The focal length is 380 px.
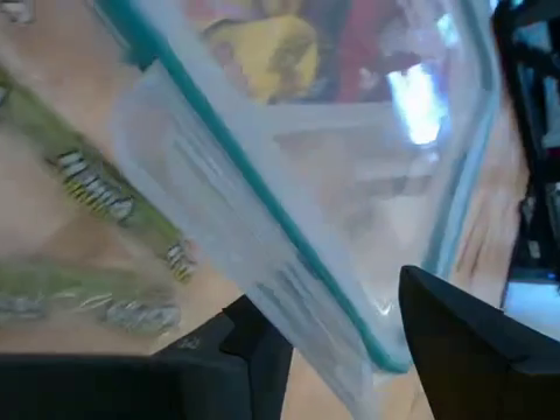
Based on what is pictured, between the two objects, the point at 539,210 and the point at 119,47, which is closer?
the point at 119,47

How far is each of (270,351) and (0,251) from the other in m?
0.103

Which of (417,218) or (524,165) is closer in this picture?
(417,218)

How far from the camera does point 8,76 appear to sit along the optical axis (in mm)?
127

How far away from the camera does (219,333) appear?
66 millimetres

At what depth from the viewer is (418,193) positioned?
1.131 ft

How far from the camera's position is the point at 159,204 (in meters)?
0.163

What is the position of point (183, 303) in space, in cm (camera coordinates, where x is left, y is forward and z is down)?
(4.3, 17.1, 4.2)

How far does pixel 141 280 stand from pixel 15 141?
6.6cm

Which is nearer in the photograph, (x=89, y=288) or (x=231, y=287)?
(x=89, y=288)

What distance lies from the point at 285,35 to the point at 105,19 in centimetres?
10.6

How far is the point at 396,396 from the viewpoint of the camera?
0.311 meters

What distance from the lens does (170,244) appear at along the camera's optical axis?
167mm

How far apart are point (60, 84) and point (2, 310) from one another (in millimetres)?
79

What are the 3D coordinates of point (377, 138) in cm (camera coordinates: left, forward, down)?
(-7.7, 29.6, -5.7)

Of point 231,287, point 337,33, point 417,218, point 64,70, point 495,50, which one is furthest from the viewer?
point 495,50

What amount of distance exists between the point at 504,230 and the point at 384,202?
1.178 feet

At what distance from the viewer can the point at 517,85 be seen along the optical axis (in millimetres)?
580

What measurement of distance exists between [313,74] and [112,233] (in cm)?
15.9

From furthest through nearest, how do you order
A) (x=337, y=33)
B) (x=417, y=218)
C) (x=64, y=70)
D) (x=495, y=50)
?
(x=495, y=50) → (x=417, y=218) → (x=337, y=33) → (x=64, y=70)

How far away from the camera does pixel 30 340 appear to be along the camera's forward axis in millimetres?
129

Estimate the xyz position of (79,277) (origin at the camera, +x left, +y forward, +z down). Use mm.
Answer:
(73, 141, 24)

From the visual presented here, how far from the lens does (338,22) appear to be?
26.5 centimetres
